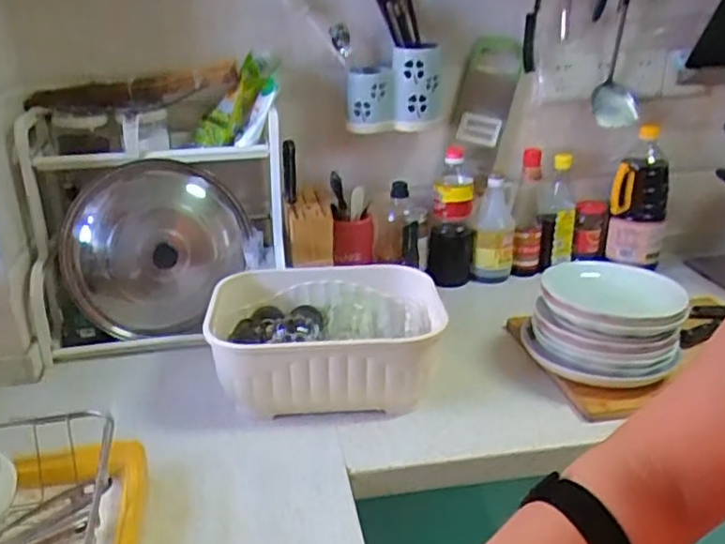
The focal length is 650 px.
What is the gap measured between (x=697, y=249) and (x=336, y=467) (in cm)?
101.8

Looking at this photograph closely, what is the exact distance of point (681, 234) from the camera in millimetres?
1431

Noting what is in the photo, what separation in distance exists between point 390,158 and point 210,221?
35.2cm

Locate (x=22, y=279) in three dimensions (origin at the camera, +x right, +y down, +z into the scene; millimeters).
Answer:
(-527, 12, 990)

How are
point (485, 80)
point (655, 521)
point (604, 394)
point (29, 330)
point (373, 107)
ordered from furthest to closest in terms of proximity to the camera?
point (485, 80) > point (373, 107) > point (29, 330) > point (604, 394) > point (655, 521)

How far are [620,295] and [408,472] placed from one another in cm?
48.0

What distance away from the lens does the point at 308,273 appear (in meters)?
1.05

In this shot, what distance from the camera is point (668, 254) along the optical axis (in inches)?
56.18

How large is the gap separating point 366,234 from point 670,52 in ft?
2.23

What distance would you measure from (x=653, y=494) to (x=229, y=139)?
0.89m

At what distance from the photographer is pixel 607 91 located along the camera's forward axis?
1254mm

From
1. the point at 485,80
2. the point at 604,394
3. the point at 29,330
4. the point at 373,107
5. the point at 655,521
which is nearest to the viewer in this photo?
the point at 655,521

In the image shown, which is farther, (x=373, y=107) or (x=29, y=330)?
(x=373, y=107)

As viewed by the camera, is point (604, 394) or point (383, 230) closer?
point (604, 394)

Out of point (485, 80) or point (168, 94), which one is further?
point (485, 80)

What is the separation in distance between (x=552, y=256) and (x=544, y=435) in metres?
0.54

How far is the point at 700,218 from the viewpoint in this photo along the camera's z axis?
1435 mm

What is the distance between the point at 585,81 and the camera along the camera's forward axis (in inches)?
50.53

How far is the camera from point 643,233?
4.233 feet

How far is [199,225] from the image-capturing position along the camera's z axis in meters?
1.08

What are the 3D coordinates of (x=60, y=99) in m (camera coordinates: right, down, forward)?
(-0.500, -0.285, 1.061)

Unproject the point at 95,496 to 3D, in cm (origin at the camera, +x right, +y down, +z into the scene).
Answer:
(-26.8, 22.5, 64.4)

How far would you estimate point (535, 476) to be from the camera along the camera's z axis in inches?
34.12
